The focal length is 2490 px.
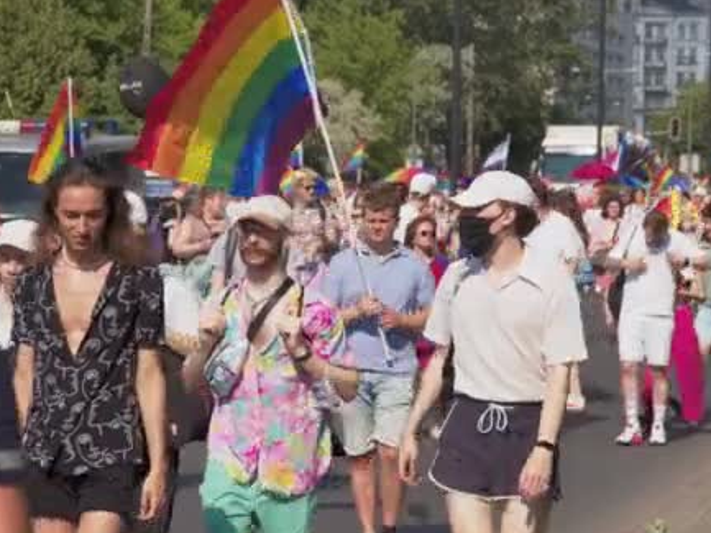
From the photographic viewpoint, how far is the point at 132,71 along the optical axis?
18.4 metres

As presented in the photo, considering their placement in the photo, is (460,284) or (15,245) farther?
(15,245)

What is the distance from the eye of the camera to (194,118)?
1015 centimetres

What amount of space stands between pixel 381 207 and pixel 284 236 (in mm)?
3463

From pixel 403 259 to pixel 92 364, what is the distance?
14.8 feet

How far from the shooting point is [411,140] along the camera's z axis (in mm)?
73897

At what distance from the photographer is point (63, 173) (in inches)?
285

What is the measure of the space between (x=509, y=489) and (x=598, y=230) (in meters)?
20.5

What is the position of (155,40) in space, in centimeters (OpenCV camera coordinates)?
(-419, -474, 5212)

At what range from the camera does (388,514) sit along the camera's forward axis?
417 inches

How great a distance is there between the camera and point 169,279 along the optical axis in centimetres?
841

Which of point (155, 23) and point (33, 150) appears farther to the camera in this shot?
point (155, 23)

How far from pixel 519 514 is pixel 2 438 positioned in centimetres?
498

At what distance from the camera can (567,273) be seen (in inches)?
312

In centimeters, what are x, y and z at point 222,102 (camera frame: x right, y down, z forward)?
(-55, -68, 1026)

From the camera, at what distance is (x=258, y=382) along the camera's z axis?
7.87m

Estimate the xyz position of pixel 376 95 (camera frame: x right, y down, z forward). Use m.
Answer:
(0.58, -4.66, 68.01)

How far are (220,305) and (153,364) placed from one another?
3.15 ft

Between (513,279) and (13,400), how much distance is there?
4.97 meters

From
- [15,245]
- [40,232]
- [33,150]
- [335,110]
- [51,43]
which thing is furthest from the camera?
[335,110]

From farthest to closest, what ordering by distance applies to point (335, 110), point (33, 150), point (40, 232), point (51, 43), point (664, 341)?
point (335, 110) > point (51, 43) > point (33, 150) > point (664, 341) > point (40, 232)

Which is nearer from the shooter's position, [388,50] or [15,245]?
[15,245]

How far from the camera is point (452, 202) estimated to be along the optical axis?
27.4 feet
